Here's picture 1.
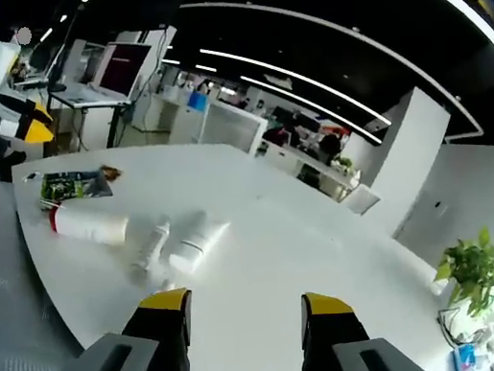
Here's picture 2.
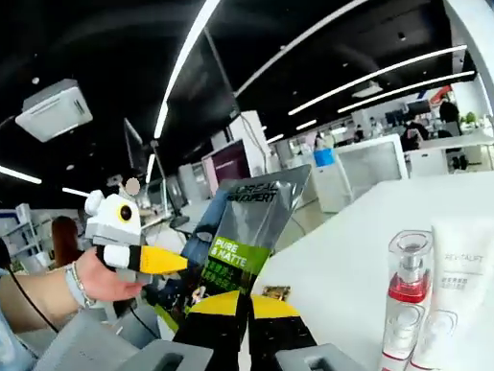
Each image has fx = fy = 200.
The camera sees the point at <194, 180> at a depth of 16 feet.
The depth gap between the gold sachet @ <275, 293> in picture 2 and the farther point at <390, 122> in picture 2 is 11 feet.
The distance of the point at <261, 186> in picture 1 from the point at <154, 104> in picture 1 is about 11 feet.
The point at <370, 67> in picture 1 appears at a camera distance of 9 feet.
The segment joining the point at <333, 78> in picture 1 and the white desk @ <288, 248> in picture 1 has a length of 15 feet.
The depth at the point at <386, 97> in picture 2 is 12 feet.
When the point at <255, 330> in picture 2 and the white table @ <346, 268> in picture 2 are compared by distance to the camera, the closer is the point at <255, 330> in picture 2.
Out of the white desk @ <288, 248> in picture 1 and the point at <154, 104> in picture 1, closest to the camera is the white desk @ <288, 248> in picture 1.
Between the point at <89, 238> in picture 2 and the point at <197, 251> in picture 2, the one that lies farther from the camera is the point at <89, 238> in picture 2.
